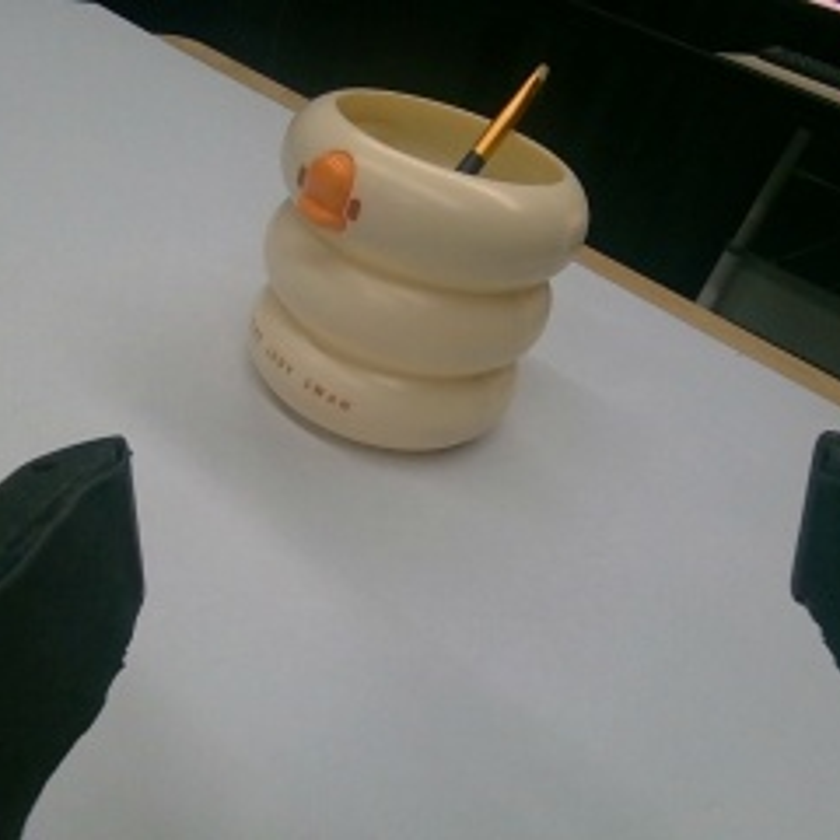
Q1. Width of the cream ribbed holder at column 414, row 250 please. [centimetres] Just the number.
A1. 9.6

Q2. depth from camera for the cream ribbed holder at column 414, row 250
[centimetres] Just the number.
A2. 21.9

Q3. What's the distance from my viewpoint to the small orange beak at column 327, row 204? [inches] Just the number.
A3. 8.6

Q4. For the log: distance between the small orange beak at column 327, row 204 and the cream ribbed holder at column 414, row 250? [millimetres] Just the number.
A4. 28

